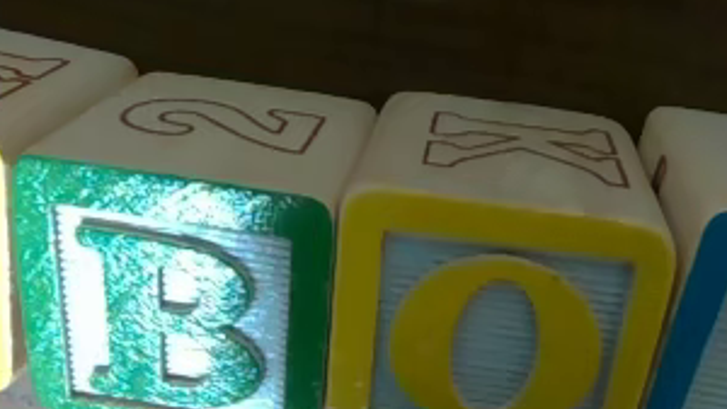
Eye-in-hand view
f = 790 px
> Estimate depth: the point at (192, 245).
0.072 m
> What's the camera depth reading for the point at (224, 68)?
0.098 m
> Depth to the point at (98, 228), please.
0.073 m
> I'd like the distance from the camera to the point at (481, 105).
0.091 m
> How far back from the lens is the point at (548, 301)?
0.069 m
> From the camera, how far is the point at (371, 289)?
0.071 m
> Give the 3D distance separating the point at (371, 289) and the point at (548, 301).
0.016 m
